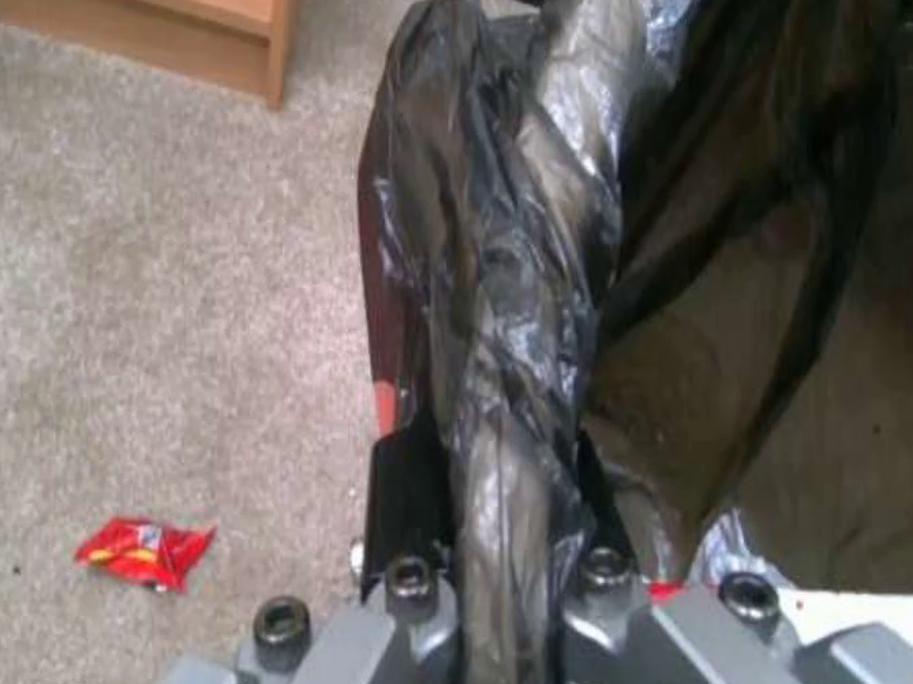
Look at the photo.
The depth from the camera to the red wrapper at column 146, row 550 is 43.0 cm.
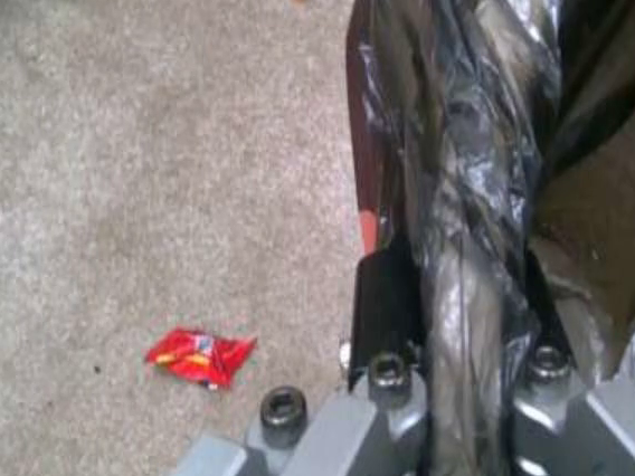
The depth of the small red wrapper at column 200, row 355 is 43.3 cm.
